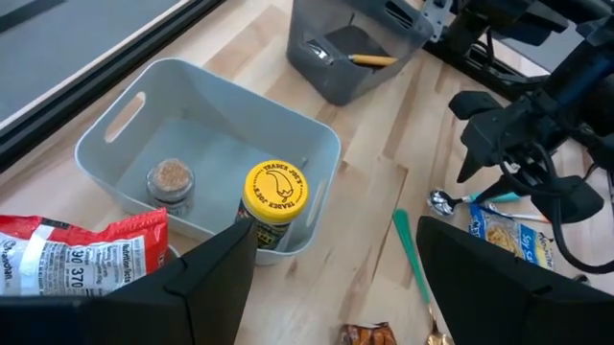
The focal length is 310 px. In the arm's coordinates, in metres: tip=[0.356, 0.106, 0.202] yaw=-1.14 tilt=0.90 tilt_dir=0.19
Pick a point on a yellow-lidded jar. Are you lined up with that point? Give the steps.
Yellow-lidded jar: pixel (275, 193)
Where the gripper would land, going straight down: (255, 305)
Offset right in the image ≈ -0.005 m, after correcting for the viewing angle (in raw pixels, the point is right of the landing spot)
Offset up in the image ≈ 0.063 m
Image right, in the arm's axes = (cos(yaw), sin(yaw)) = (cos(-1.14), sin(-1.14)) = (0.418, -0.909)
Image up, in the arm's axes = (-sin(yaw), cos(yaw)) = (0.909, 0.418)
Move = offset right × image right + offset up × image up = -0.005 × (0.418, -0.909) + 0.063 × (0.909, 0.418) = (0.055, 0.031) m
Target = tip + move = (0.356, 0.106) + (0.055, 0.031) = (0.411, 0.137) m
Length of the move = √(0.055² + 0.031²) = 0.063 m
Lined up (within 0.02 m)? 0.063 ≥ 0.02, so no
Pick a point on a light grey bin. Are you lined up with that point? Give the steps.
Light grey bin: pixel (317, 135)
Where the gripper would land, going straight down: (255, 305)
Offset right in the image ≈ 0.041 m
Offset up in the image ≈ 0.155 m
Image right, in the arm's axes = (cos(yaw), sin(yaw)) = (cos(-1.14), sin(-1.14)) = (0.418, -0.909)
Image up, in the arm's axes = (-sin(yaw), cos(yaw)) = (0.909, 0.418)
Move = offset right × image right + offset up × image up = 0.041 × (0.418, -0.909) + 0.155 × (0.909, 0.418) = (0.158, 0.028) m
Target = tip + move = (0.356, 0.106) + (0.158, 0.028) = (0.514, 0.134) m
Length of the move = √(0.158² + 0.028²) = 0.160 m
Lined up (within 0.02 m)? 0.160 ≥ 0.02, so no
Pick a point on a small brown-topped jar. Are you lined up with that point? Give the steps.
Small brown-topped jar: pixel (170, 179)
Where the gripper would land, going straight down: (255, 305)
Offset right in the image ≈ -0.087 m
Offset up in the image ≈ 0.088 m
Image right, in the arm's axes = (cos(yaw), sin(yaw)) = (cos(-1.14), sin(-1.14)) = (0.418, -0.909)
Image up, in the arm's axes = (-sin(yaw), cos(yaw)) = (0.909, 0.418)
Move = offset right × image right + offset up × image up = -0.087 × (0.418, -0.909) + 0.088 × (0.909, 0.418) = (0.044, 0.116) m
Target = tip + move = (0.356, 0.106) + (0.044, 0.116) = (0.400, 0.222) m
Length of the move = √(0.044² + 0.116²) = 0.124 m
Lined up (within 0.02 m)? 0.124 ≥ 0.02, so no
